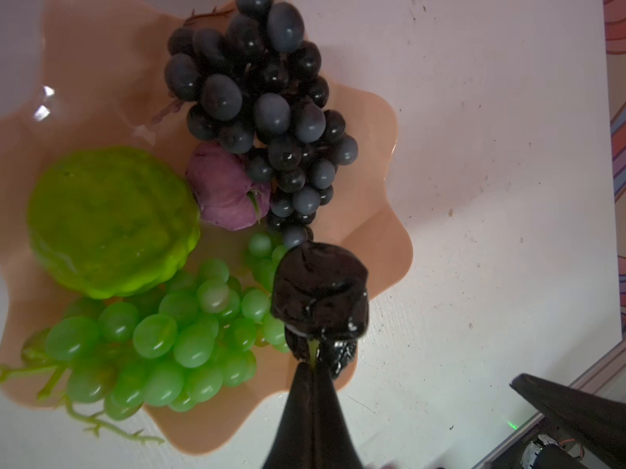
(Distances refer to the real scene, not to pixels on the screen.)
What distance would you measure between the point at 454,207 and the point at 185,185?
276 millimetres

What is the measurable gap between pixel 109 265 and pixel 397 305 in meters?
0.253

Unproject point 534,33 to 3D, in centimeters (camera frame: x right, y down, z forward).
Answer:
(26.2, -22.3, 31.2)

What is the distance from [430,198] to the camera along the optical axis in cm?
28.4

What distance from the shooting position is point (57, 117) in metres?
0.135

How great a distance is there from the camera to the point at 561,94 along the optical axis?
1.114ft

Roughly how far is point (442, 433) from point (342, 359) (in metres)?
0.331

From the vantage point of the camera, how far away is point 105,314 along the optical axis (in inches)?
5.08

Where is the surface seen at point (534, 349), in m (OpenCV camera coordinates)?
(0.311, 0.151, 0.376)

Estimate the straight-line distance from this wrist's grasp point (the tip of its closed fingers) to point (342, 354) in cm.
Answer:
1.6

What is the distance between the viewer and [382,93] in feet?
0.822

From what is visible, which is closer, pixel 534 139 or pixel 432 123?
pixel 432 123

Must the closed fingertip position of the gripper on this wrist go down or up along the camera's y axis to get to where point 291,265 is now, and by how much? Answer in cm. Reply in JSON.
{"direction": "up", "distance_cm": 4.0}

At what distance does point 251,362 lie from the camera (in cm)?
16.3

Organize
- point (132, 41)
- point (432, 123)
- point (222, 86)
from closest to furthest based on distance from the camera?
1. point (222, 86)
2. point (132, 41)
3. point (432, 123)

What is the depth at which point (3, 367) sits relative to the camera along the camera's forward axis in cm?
12.2

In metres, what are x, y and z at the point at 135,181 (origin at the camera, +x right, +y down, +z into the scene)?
(-0.085, -0.024, 0.124)

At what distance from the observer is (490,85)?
29.6cm

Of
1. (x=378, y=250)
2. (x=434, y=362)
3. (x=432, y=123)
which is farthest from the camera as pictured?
(x=434, y=362)

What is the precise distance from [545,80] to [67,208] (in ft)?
1.576

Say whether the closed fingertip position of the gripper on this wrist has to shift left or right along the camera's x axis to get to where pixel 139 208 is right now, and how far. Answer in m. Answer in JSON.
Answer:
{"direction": "left", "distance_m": 0.080}

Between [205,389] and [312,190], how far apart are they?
0.118m

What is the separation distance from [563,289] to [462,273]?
20.0 centimetres

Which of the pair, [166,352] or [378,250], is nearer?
[166,352]

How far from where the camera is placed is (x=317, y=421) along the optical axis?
68 millimetres

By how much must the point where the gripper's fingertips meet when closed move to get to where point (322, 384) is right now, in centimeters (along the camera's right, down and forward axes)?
(0.5, -0.6, -1.3)
